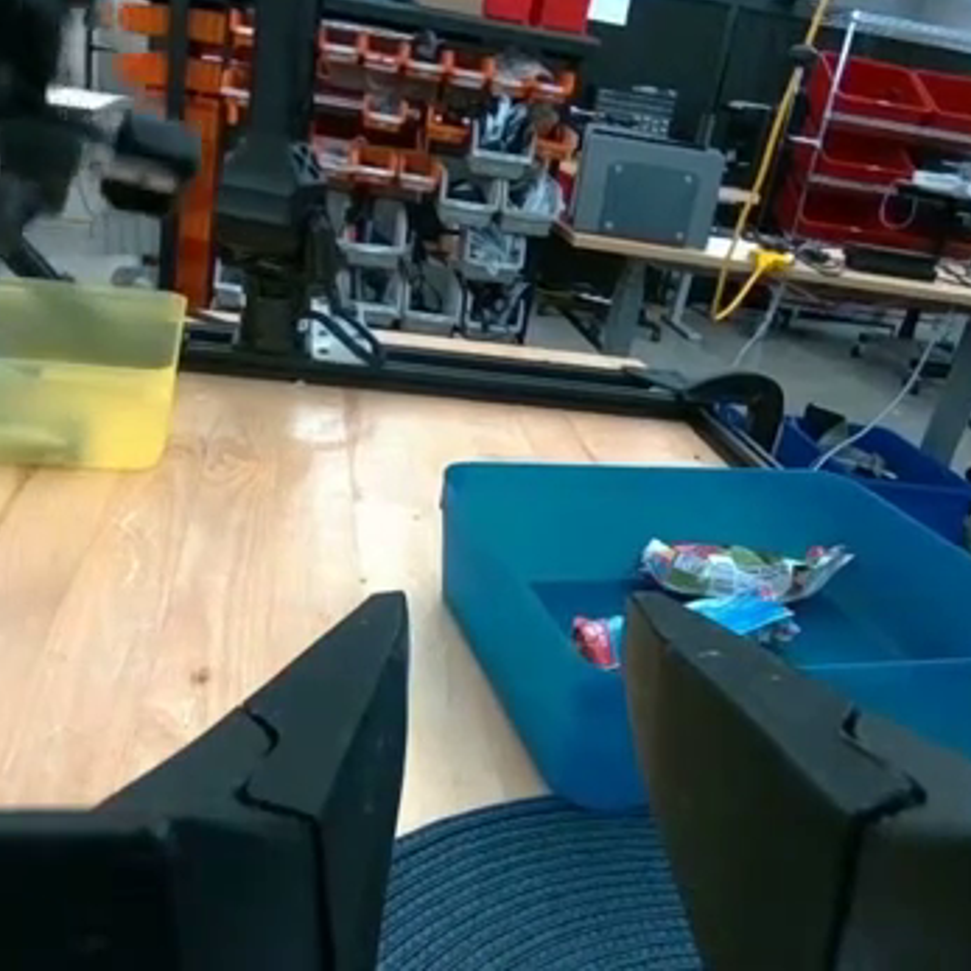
How far to the side of the end effector does the blue tray located at 933,639 lie?
A: 24.6 cm to the right
B: 24.6 cm to the left
-> A
Which vertical adjustment, up or down in the camera picture, aims the jaws straight at the blue tray located at 933,639?
A: up
B: down
-> B
How far ahead of the fingertips is the blue tray located at 933,639, measured along the gripper's pointing direction?
A: 11.4 cm
B: 30.8 cm
C: 18.7 cm
D: 50.7 cm
-> B
